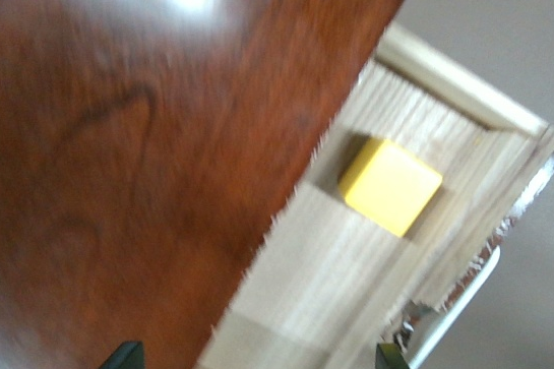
Along the direction of approach, how far does the tray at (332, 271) lie ahead of the tips?
=> 16.7 cm
Quick one: fingertip distance to the block?
=> 15.0 cm
Need to know: does aligning with the tray require a leftward move of the jaws?
=> Nope
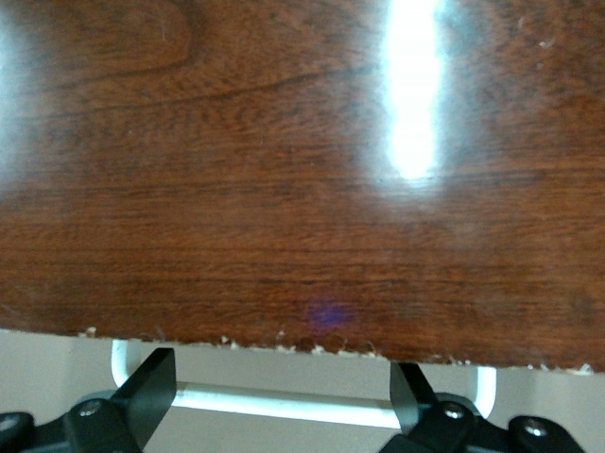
Along the direction of approach, how far does the handle bar at (282, 397) lie ahead of the tips?
=> 1.6 cm
